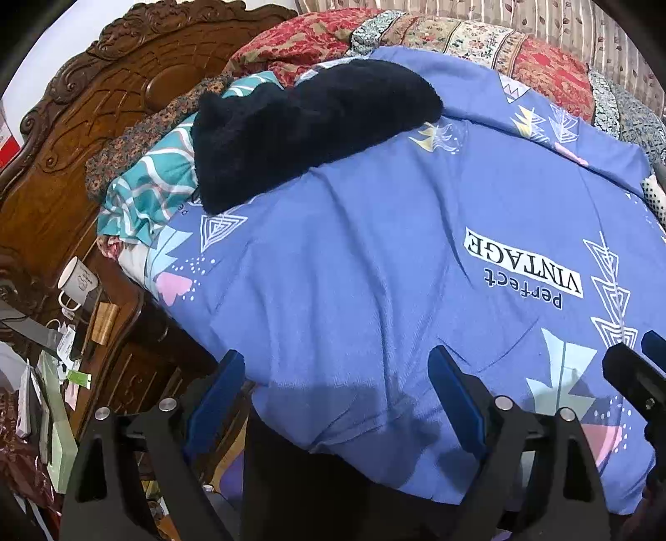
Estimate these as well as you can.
**Question:** Compute the depth of the surface at 308,167 in camera coordinates. (in m) Tell me briefly.
**Answer:** Approximately 0.377 m.

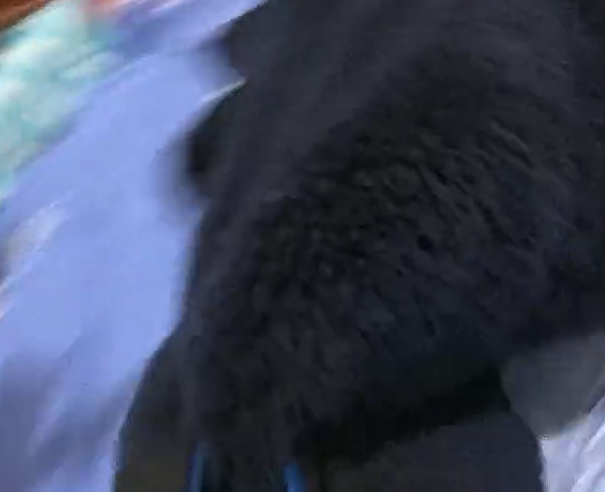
**Question:** Compute the depth of the surface at 19,317 in camera coordinates. (in m) Tell me briefly.
**Answer:** Approximately 0.502 m.

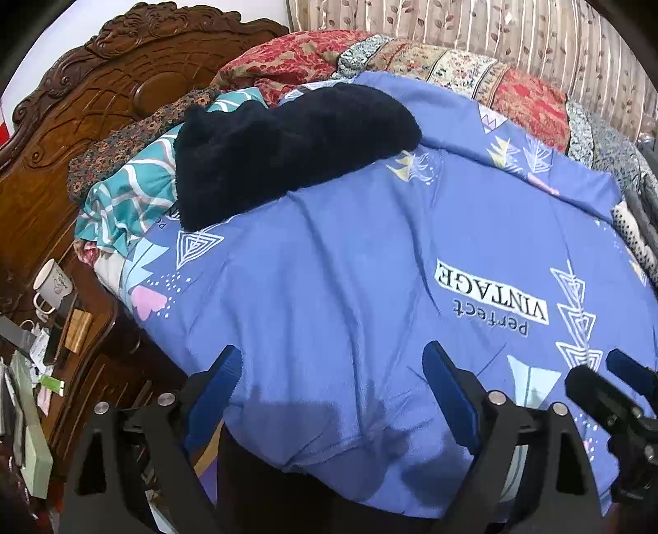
**Question:** Compute the depth of the surface at 353,387 in camera coordinates. (in m) Tell me briefly.
**Answer:** Approximately 0.203 m.

